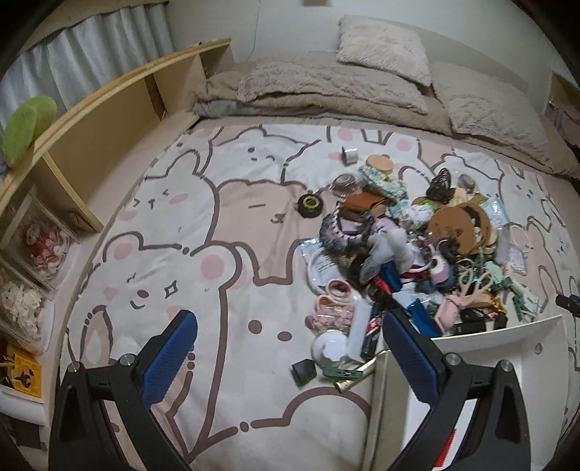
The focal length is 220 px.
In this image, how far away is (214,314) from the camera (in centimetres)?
31.0

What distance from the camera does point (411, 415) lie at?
0.643 feet

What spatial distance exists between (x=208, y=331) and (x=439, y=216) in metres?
0.426

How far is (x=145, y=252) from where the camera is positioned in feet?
1.233

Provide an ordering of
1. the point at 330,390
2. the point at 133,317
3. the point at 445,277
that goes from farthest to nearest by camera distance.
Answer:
the point at 133,317 > the point at 445,277 > the point at 330,390

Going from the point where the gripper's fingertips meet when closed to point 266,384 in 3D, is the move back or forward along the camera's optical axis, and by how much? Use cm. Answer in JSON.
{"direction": "forward", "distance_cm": 11.9}

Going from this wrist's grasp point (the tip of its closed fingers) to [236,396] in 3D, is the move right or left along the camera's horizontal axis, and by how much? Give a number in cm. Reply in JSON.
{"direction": "left", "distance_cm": 6.6}

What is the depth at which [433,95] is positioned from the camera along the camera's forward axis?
617 mm

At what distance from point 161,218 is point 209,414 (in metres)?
0.391

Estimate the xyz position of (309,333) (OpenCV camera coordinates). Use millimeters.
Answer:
(30, 119, 294)

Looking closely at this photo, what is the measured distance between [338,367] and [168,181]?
0.555 meters

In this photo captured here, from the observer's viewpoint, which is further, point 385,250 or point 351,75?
point 351,75

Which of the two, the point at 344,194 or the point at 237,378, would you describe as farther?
the point at 344,194

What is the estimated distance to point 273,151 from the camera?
21.17 inches

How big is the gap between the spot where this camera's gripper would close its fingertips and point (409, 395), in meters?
0.131

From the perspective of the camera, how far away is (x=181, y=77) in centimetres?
64.1

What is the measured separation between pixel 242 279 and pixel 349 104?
2.127ft

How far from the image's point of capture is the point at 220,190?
469 mm

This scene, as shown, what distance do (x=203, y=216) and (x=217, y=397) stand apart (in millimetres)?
333

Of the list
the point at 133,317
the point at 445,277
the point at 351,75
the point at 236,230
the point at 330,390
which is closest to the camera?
the point at 330,390

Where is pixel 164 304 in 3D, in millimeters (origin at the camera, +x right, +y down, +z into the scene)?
(-201, 91, 316)

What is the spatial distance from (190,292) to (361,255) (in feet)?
0.895

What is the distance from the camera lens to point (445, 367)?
5.9 cm

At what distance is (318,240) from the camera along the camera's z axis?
38.2 centimetres

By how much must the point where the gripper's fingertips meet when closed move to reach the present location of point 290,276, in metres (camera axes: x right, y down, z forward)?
(0.004, 0.009, 0.217)

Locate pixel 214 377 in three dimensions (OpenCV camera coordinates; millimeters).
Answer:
(-100, 174, 252)

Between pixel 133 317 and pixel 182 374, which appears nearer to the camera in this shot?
pixel 182 374
